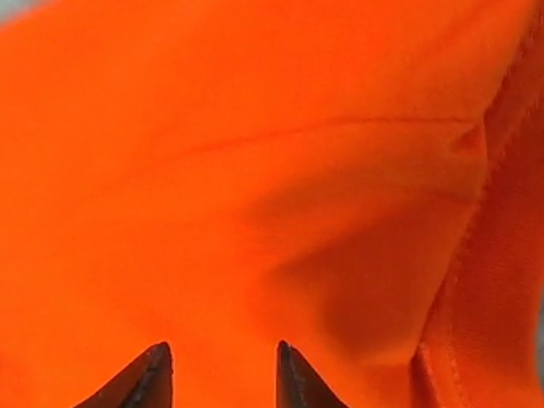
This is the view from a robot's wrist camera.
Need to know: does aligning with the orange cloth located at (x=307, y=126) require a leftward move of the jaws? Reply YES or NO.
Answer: NO
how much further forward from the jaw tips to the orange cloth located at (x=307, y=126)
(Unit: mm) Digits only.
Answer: 49
